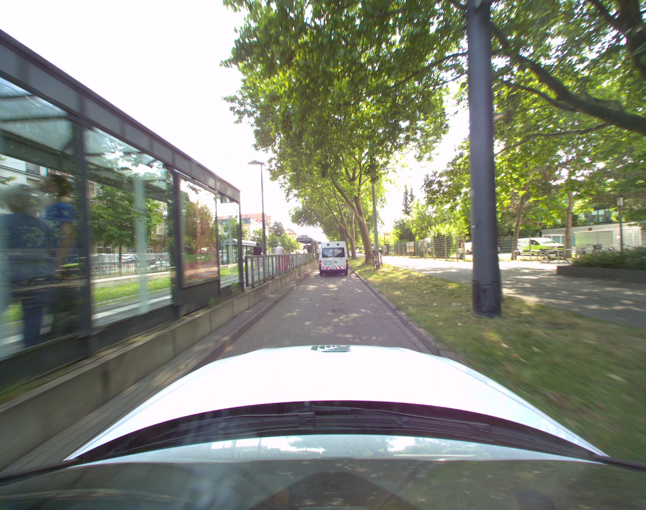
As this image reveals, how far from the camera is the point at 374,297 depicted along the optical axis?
8040mm

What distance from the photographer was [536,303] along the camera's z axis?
5240 mm

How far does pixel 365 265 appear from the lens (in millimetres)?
20713

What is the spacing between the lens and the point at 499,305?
5593 millimetres

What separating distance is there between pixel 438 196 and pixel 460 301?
1112cm

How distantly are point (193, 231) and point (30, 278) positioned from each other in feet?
7.82

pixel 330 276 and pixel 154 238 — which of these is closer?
pixel 330 276

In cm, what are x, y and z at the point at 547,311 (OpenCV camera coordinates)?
(437, 113, 480)

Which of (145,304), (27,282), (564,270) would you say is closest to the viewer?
(27,282)

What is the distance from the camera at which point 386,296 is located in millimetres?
7710

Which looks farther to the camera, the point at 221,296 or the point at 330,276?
the point at 330,276

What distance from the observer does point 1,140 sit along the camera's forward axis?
5.99 feet

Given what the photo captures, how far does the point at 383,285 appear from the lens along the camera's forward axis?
10.1 metres

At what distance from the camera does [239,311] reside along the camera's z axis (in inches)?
224

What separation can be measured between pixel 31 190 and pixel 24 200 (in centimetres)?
16

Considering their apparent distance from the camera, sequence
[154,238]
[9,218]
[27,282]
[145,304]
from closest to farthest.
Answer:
[9,218] < [27,282] < [145,304] < [154,238]

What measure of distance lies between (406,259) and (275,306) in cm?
2194

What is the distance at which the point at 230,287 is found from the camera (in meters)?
5.84

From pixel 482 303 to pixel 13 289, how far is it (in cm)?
657

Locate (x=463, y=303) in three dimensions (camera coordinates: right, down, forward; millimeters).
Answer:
(3378, 1228, 5989)

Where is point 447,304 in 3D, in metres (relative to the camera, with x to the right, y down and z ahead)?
(3.01, 1.27, 6.06)

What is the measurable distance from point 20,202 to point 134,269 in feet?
117

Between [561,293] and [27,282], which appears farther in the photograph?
[561,293]
